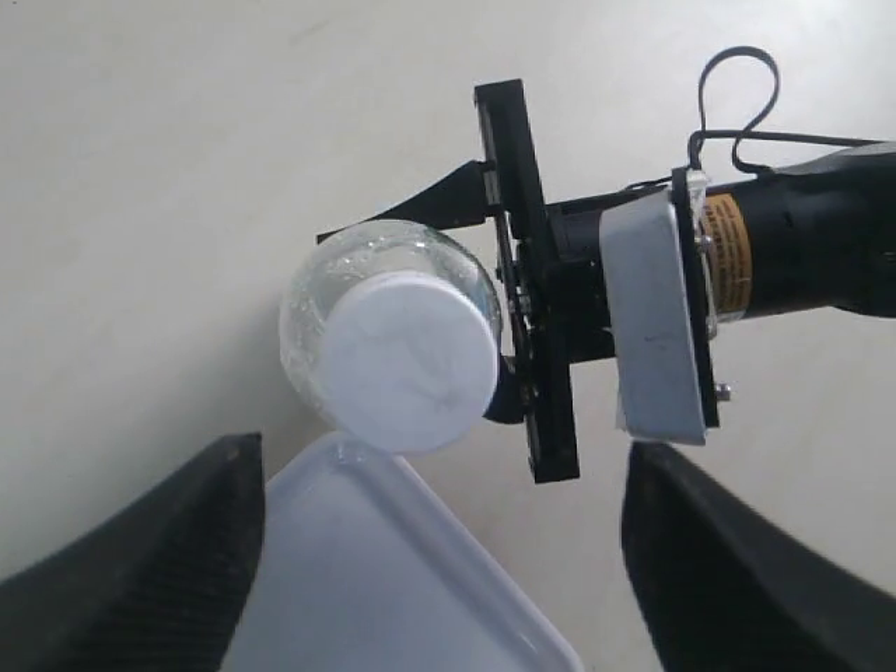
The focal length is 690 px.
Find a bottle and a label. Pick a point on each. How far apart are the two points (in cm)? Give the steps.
Bottle: at (389, 314), depth ≈ 15.0 cm
Label: at (723, 220), depth ≈ 27.6 cm
Difference in the image plane ≈ 12.8 cm
Depth difference = 27.6 - 15.0 = 12.6 cm
Total distance = √(difference in the image plane² + depth difference²) = √(12.8² + 12.6²) = 18.0 cm
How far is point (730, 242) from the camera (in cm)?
27.4
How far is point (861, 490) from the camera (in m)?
0.456
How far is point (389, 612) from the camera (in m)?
0.343
